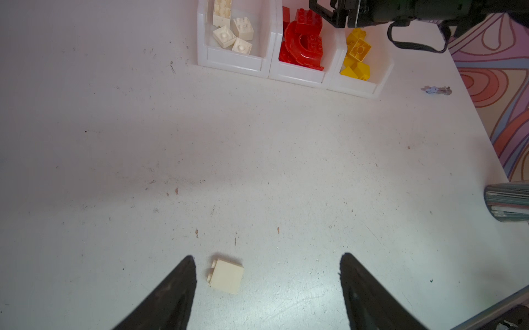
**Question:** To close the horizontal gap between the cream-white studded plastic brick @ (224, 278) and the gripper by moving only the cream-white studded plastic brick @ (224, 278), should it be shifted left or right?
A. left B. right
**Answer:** B

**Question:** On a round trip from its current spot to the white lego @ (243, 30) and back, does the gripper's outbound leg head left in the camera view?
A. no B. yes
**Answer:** B

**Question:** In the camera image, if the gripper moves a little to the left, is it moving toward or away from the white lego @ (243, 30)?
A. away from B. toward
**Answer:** B

